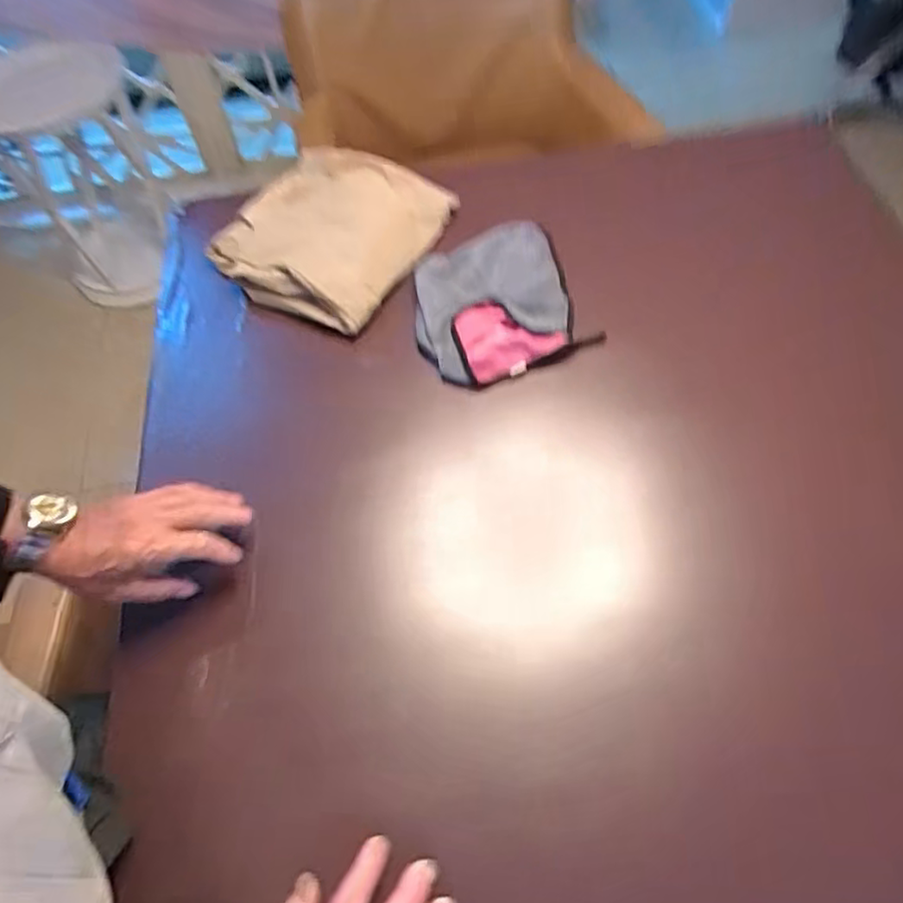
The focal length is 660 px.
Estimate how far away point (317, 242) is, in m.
0.845
